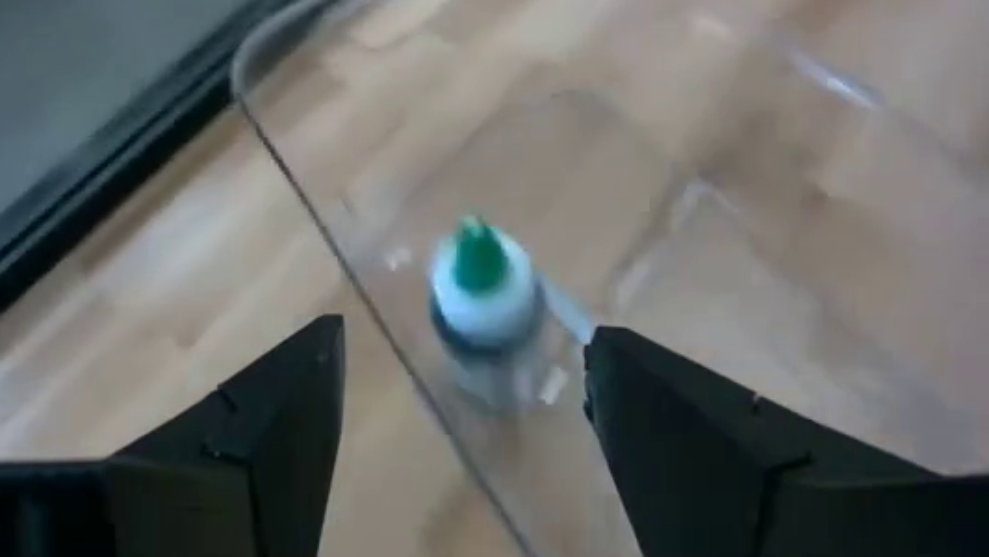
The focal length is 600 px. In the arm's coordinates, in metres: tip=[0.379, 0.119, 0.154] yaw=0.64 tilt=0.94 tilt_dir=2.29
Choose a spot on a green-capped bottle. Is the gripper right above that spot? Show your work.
Green-capped bottle: pixel (479, 279)
Where the gripper would land: (487, 497)
Offset right in the picture ~ 0.002 m
Offset up in the picture ~ 0.035 m
Picture right, in the arm's axes = (cos(yaw), sin(yaw)) = (cos(0.64), sin(0.64)) = (0.802, 0.597)
Picture up, in the arm's axes = (-sin(yaw), cos(yaw)) = (-0.597, 0.802)
Move = offset right * picture right + offset up * picture up = 0.002 * (0.802, 0.597) + 0.035 * (-0.597, 0.802) = (-0.019, 0.029) m
New position = tip + move = (0.379, 0.119) + (-0.019, 0.029) = (0.360, 0.148) m
Distance to move = sqrt((-0.019)**2 + 0.029**2) = 0.035 m
Lined up (within 0.02 m)? 0.035 >= 0.02, so no
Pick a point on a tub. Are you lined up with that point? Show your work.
Tub: pixel (373, 288)
Where the gripper would land: (487, 497)
Offset right in the picture ~ -0.047 m
Offset up in the picture ~ 0.091 m
Picture right, in the arm's axes = (cos(yaw), sin(yaw)) = (cos(0.64), sin(0.64)) = (0.802, 0.597)
Picture up, in the arm's axes = (-sin(yaw), cos(yaw)) = (-0.597, 0.802)
Move = offset right * picture right + offset up * picture up = -0.047 * (0.802, 0.597) + 0.091 * (-0.597, 0.802) = (-0.092, 0.045) m
New position = tip + move = (0.379, 0.119) + (-0.092, 0.045) = (0.287, 0.164) m
Distance to move = sqrt((-0.092)**2 + 0.045**2) = 0.102 m
Lined up (within 0.02 m)? 0.102 >= 0.02, so no
